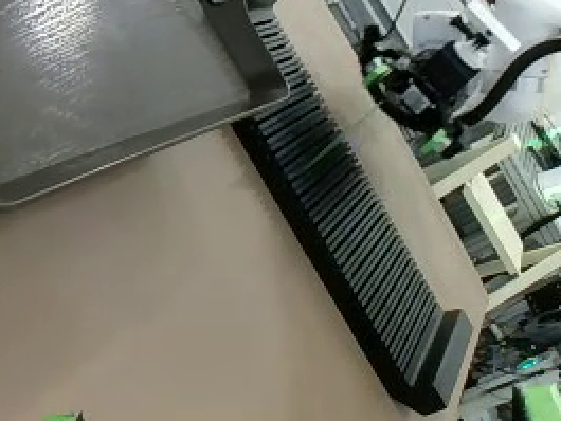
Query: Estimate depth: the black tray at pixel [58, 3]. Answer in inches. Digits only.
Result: 19.0
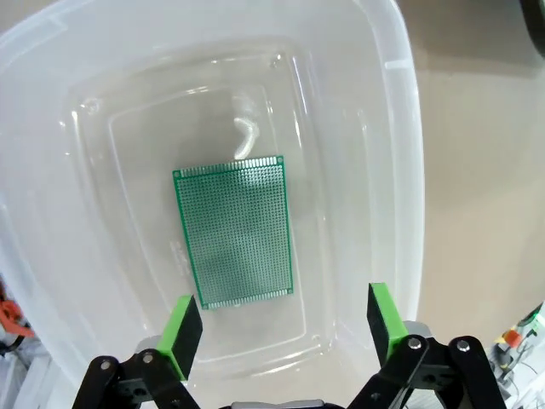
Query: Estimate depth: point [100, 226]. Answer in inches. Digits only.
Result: 8.3
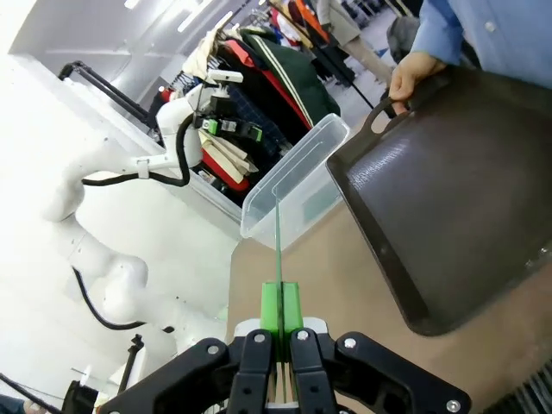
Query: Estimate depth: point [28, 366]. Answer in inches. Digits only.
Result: 81.3
